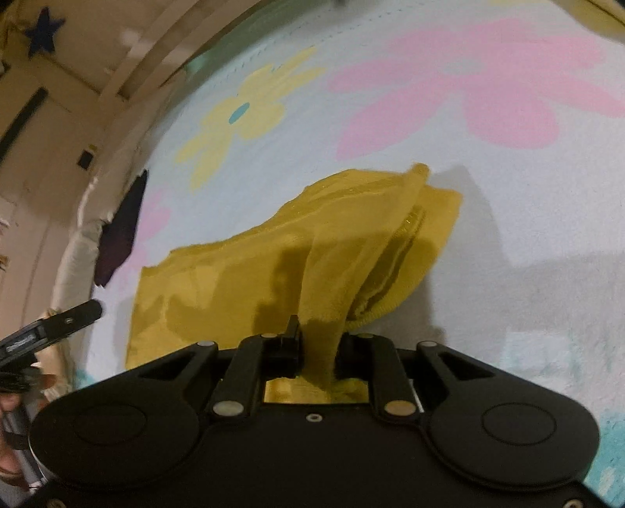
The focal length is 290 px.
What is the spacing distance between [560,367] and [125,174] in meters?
0.99

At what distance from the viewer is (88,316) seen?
7.68 inches

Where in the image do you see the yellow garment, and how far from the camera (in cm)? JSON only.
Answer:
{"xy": [242, 274], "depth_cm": 23.2}

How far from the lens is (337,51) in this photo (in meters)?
0.36

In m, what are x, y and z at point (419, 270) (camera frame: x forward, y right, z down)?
(0.158, 0.056, 0.007)

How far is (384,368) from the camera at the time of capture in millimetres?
75

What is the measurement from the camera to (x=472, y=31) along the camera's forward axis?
0.760ft

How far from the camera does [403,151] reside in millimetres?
228

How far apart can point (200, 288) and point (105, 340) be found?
385 mm

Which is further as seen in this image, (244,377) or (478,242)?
(478,242)

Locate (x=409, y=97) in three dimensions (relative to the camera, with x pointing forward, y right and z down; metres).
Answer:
(0.247, 0.087, -0.157)

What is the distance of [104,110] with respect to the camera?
907mm

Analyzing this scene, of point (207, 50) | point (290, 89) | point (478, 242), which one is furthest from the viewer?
point (207, 50)

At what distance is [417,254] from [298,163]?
0.19m

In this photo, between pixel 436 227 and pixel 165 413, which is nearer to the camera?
pixel 165 413

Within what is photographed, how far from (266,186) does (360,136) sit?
0.12 metres

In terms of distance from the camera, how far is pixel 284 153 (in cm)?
32.0

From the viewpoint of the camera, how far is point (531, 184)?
157 mm
